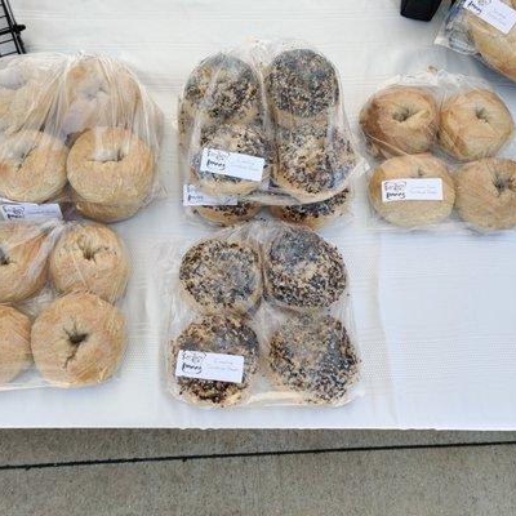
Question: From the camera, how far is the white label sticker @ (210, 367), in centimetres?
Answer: 97.9 centimetres

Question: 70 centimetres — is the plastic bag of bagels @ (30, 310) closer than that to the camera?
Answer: Nope

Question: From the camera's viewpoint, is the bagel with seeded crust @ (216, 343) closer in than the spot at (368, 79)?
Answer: Yep

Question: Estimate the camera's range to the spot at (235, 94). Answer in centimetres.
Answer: 105.2 centimetres

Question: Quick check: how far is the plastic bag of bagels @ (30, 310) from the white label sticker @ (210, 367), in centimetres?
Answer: 21.6 centimetres

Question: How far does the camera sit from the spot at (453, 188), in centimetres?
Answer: 109.1 centimetres

